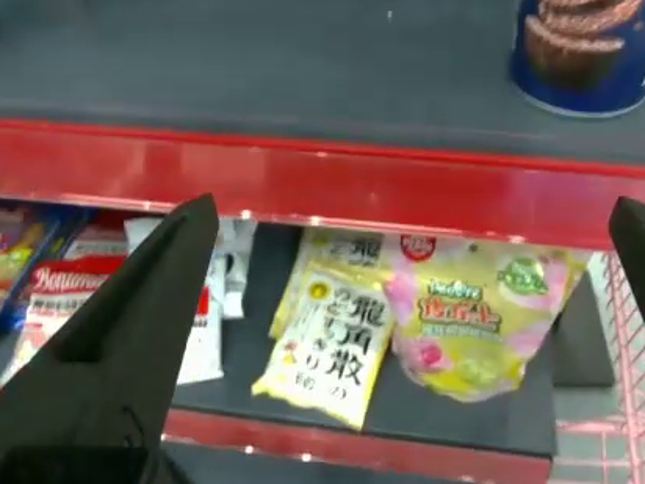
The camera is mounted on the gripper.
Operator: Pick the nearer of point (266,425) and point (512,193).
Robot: Point (512,193)
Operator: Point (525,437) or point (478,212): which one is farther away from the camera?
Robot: Point (525,437)
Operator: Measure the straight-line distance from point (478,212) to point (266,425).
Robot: Roughly 44.0 cm
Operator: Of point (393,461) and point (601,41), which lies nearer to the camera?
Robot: Point (601,41)
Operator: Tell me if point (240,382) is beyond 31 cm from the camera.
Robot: Yes
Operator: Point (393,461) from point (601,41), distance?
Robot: Roughly 49.9 cm
